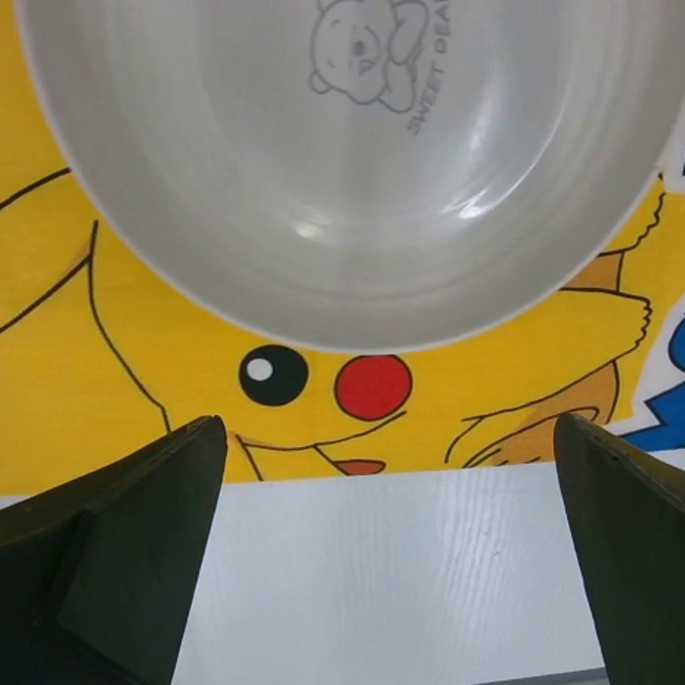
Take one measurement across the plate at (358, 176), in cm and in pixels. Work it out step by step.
Physical span ≈ 18.3 cm
Opposite edges: (77, 176), (650, 176)
Span in pixels = 650 − 77 = 573 px
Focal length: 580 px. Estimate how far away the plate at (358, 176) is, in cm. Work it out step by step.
Depth = focal length × physical span / span in pixels = 580 × 18.3 / 573 = 18.5 cm
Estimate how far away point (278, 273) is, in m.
0.208
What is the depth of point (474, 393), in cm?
26.1
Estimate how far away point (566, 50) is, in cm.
19.0
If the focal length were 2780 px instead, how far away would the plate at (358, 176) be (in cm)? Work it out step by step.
Depth = focal length × physical span / span in pixels = 2780 × 18.3 / 573 = 88.8 cm
